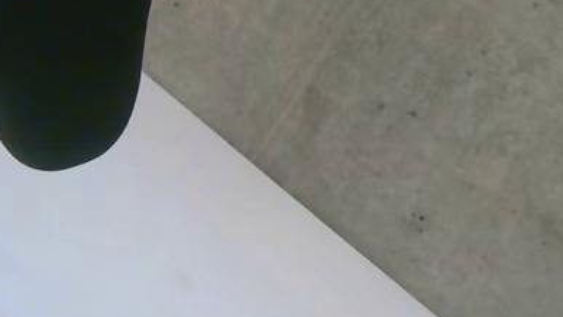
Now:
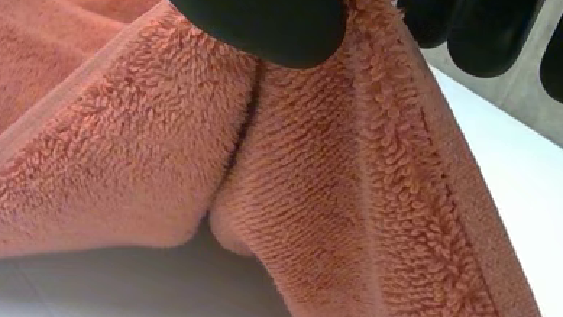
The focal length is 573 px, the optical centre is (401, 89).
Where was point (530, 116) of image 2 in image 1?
[282, 173]
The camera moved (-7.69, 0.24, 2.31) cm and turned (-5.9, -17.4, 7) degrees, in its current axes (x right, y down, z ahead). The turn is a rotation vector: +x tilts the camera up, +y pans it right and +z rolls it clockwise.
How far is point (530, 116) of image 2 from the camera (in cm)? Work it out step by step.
Same point in image 1: (282, 173)
Lens distortion: small
Without the rotation = (282, 173) rotated by (5.9, 17.4, -7) degrees = (465, 115)
Parallax in x = 465 − 530 = -65 px
Pixels from centre = 465 − 401 = 64 px
Depth = (focal length × move right − pixels from centre × move ahead) ÷ parallax = (573 × (-7.69) − 64 × 2.31) ÷ (-65) = (-4406.37 − 147.84) ÷ (-65) = -4554.21 ÷ (-65) = 70.1 cm
